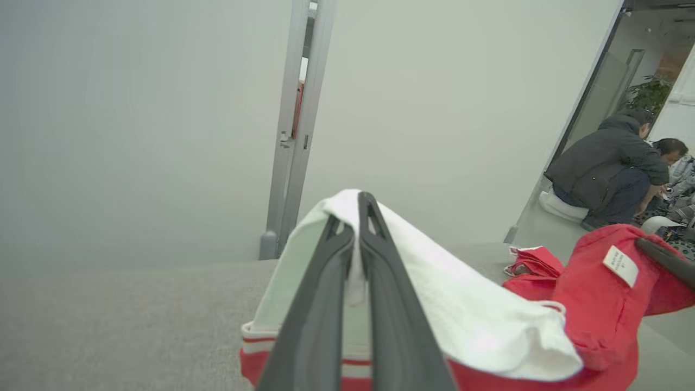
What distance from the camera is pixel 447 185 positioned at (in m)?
0.856

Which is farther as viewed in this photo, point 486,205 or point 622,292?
point 486,205

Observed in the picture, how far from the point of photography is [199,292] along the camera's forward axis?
0.320 meters

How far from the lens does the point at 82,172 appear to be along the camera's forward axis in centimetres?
47.4

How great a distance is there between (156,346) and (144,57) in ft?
1.508

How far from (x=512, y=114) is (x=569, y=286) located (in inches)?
29.39

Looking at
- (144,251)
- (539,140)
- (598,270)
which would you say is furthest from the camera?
(539,140)

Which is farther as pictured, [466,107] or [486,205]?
[486,205]

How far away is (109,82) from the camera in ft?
1.445

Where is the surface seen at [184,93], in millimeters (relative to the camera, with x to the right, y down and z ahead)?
(-304, -176, 490)

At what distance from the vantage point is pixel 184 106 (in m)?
0.498

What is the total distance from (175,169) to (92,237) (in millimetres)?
221

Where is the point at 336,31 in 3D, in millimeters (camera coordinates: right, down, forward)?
(-20, -325, 549)

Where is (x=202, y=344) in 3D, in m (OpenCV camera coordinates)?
(-0.143, 0.157, 0.257)

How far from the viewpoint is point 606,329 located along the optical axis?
21.0cm

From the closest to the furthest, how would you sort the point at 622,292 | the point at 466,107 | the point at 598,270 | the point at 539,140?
the point at 622,292
the point at 598,270
the point at 466,107
the point at 539,140

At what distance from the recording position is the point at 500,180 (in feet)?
3.119

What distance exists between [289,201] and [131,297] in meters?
0.398

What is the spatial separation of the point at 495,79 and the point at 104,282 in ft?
3.130

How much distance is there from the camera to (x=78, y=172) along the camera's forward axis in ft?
1.547

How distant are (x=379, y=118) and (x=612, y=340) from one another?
1.859 ft

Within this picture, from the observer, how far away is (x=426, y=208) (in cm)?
85.9
